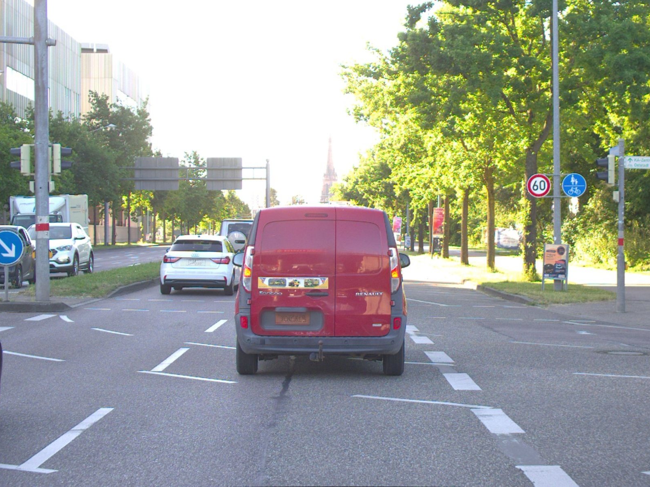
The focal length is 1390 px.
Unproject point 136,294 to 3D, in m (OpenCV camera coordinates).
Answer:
(-4.16, 1.11, 30.74)

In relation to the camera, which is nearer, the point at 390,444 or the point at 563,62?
the point at 390,444

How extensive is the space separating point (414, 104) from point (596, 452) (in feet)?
132

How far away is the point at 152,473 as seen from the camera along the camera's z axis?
27.9 feet

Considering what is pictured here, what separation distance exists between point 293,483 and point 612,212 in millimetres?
50955

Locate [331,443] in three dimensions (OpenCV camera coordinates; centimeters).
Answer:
(4, 138, 968)

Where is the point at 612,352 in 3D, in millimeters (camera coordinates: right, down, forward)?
(3703, 1395, 17871)

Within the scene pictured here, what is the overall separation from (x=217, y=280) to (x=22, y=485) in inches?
939

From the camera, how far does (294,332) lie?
1345cm

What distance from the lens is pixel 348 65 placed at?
159ft

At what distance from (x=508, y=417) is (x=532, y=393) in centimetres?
168

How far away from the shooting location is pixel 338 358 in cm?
1382

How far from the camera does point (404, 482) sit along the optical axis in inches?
323

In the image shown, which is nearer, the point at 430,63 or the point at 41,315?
the point at 41,315

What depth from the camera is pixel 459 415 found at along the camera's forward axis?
37.0 ft

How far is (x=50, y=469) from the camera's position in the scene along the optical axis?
28.2 feet

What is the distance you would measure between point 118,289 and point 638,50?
15405 mm

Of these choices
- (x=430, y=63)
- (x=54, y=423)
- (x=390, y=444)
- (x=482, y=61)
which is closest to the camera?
(x=390, y=444)

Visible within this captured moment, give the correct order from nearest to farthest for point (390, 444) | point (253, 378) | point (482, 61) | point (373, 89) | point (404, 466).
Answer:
point (404, 466), point (390, 444), point (253, 378), point (482, 61), point (373, 89)

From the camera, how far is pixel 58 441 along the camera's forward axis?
9781 millimetres

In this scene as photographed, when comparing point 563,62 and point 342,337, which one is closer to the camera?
point 342,337

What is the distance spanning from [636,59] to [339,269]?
2329cm

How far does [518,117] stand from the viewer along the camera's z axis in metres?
42.5
